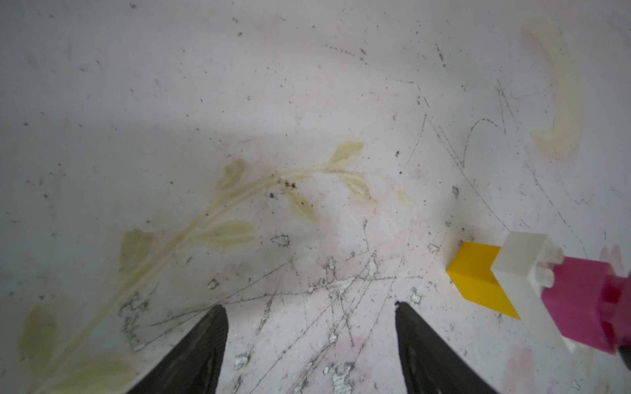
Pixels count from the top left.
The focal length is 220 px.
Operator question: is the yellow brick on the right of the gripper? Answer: Yes
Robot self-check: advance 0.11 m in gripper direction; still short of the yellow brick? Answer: No
